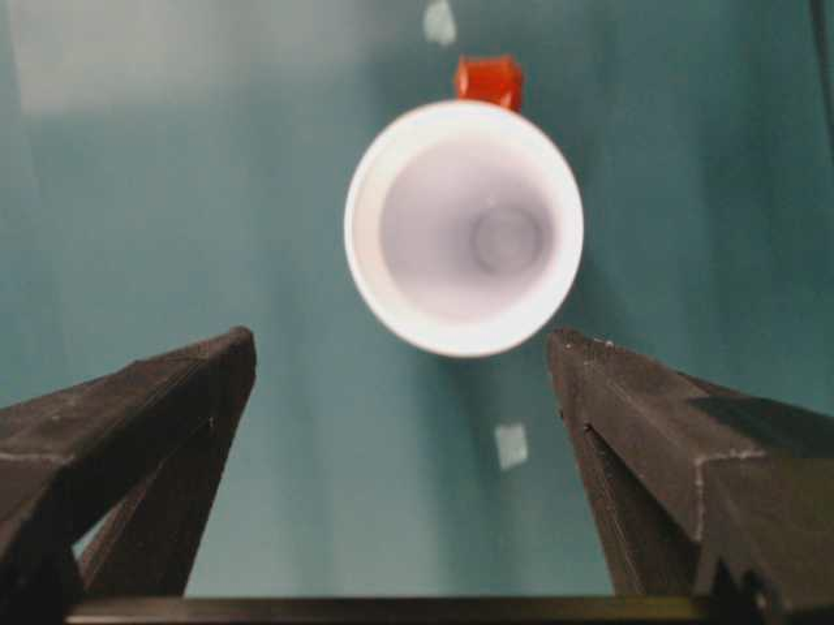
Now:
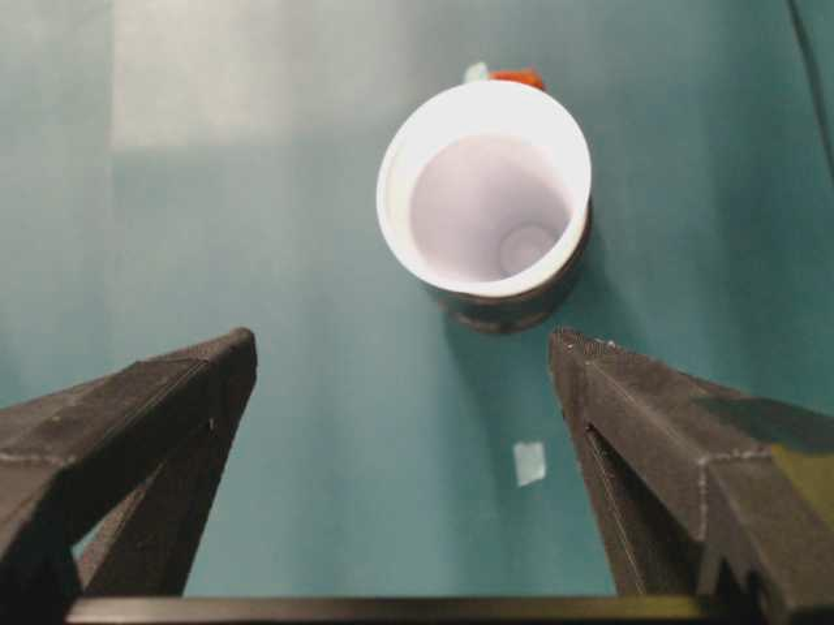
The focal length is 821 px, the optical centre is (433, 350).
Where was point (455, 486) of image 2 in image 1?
[438, 473]
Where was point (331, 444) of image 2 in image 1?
[311, 438]
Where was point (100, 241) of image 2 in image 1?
[29, 225]
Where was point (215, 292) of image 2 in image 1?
[168, 280]
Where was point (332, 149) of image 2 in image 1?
[279, 107]
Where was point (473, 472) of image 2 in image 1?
[456, 459]
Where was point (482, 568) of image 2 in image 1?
[469, 549]
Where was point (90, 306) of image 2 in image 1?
[32, 300]
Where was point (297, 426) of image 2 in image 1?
[274, 421]
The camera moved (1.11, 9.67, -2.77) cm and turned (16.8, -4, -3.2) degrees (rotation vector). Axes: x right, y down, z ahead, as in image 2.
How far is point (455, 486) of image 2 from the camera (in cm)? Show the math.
In image 1: (438, 473)
Lens distortion: small
Corrected for the turn = (438, 473) rotated by (-16.8, 4, 3.2) degrees = (484, 741)
Parallax in y = 741 − 486 = 255 px
Pixels from centre = 741 − 350 = 391 px
Depth = (focal length × move down − pixels from centre × move ahead) ÷ parallax = (821 × 9.67 − 391 × (-2.77)) ÷ 255 = (7939.07 − (-1083.07)) ÷ 255 = 9022.14 ÷ 255 = 35.4 cm
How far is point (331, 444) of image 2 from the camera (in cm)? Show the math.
In image 1: (311, 438)
Lens distortion: small
Corrected for the turn = (311, 438) rotated by (-16.8, 4, 3.2) degrees = (350, 689)
Parallax in y = 689 − 444 = 245 px
Pixels from centre = 689 − 350 = 339 px
Depth = (focal length × move down − pixels from centre × move ahead) ÷ parallax = (821 × 9.67 − 339 × (-2.77)) ÷ 245 = (7939.07 − (-939.03)) ÷ 245 = 8878.1 ÷ 245 = 36.2 cm
